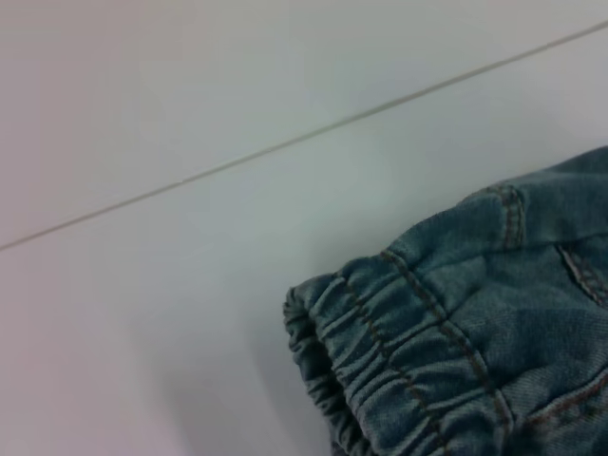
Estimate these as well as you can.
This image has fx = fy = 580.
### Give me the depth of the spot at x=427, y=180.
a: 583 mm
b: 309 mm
b

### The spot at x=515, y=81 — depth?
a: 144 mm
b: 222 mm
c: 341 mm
c

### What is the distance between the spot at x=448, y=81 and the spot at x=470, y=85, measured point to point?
13 mm

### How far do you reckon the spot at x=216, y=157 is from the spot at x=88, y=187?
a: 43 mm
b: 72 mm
b

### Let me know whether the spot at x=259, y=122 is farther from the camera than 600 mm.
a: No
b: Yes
a

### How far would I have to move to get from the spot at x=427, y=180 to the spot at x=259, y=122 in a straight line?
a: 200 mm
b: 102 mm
b

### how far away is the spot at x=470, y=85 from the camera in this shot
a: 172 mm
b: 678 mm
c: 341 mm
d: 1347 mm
c

